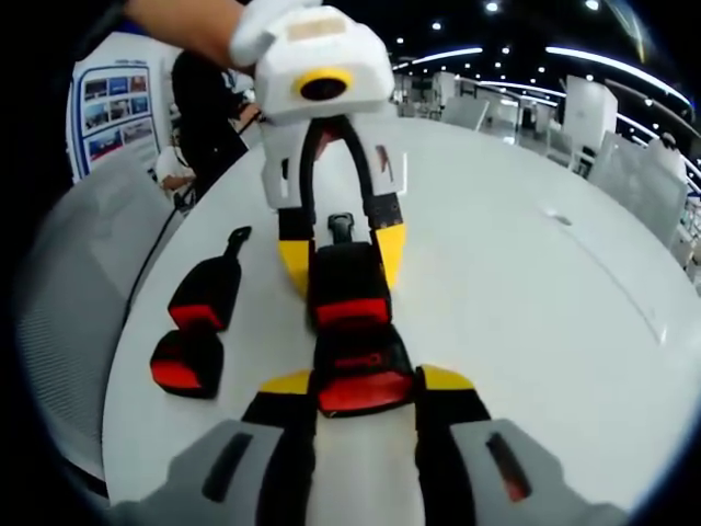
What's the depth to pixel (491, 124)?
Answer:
408 centimeters
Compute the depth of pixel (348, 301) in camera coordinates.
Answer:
13 centimeters
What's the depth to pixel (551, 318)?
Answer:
14 centimeters
